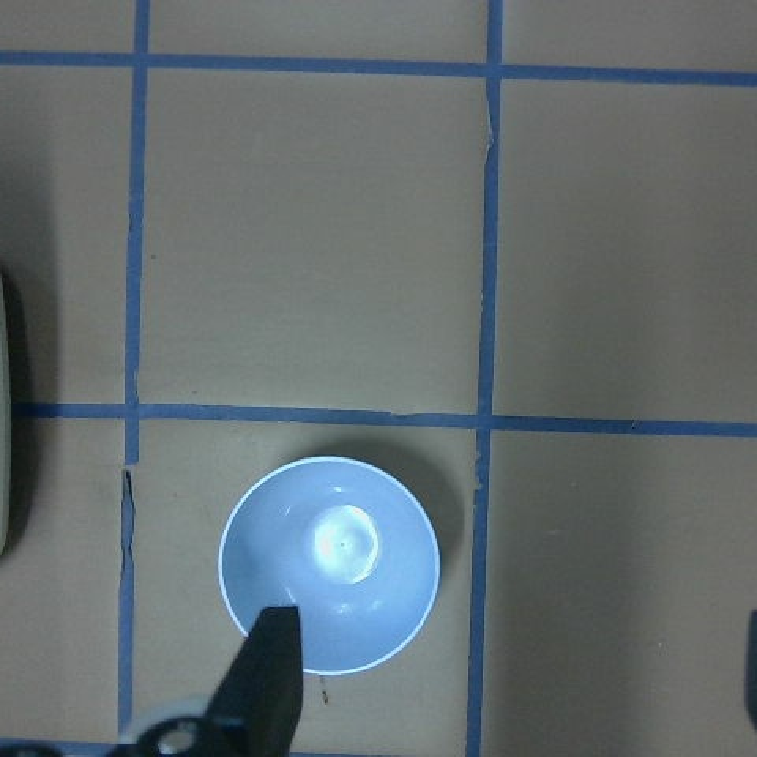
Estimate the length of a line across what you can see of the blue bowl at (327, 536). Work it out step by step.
Physical size ≈ 13.6 cm
Opposite edges: (237, 506), (425, 619)
Apparent size = √((425 − 237)² + (619 − 506)²) = 219 px
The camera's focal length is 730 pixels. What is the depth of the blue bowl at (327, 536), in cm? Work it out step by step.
Distance = focal length × physical size ÷ apparent size = 730 × 13.6 ÷ 219 = 45.3 cm
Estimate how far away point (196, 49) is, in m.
0.501
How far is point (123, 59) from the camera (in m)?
0.502
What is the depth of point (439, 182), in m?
0.499
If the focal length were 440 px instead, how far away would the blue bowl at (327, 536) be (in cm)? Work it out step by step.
Distance = focal length × physical size ÷ apparent size = 440 × 13.6 ÷ 219 = 27.3 cm
